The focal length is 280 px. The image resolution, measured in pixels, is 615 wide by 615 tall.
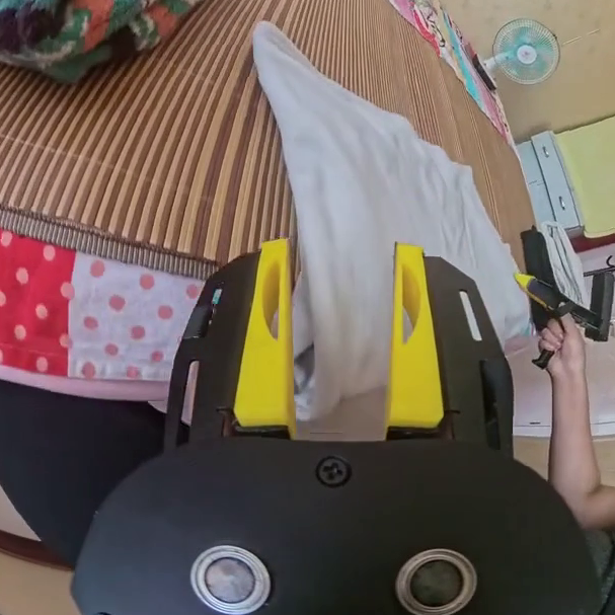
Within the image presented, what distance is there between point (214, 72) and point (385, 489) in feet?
0.96

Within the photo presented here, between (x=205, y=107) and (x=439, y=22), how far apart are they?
1.35 meters

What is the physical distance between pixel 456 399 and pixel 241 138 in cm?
23.4

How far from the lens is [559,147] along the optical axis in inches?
58.87

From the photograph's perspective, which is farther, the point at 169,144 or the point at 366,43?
the point at 366,43

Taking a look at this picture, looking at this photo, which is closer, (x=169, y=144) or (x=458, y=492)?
(x=458, y=492)

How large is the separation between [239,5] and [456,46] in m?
1.27

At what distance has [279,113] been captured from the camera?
211 mm

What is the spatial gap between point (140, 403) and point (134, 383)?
0.02 metres

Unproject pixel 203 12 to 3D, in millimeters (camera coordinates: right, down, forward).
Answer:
(-121, -282, 176)

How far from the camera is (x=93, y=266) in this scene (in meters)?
0.14

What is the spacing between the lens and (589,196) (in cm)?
138.0

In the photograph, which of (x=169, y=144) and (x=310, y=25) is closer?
(x=169, y=144)

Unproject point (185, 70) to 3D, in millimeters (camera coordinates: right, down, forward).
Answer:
(-111, -188, 174)

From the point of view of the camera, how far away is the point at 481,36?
3.101 ft

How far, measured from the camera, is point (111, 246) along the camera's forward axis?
0.15 metres

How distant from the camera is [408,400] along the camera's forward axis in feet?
0.23

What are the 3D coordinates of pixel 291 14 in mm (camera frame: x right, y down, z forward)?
(-38, -378, 248)

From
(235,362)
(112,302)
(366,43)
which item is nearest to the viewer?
(235,362)

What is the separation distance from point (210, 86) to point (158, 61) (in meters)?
0.05

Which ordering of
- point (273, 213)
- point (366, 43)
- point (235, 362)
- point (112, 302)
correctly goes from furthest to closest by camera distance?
point (366, 43) > point (273, 213) > point (112, 302) > point (235, 362)

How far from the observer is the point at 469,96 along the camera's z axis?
2.396 feet

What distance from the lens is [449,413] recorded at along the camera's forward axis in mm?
65
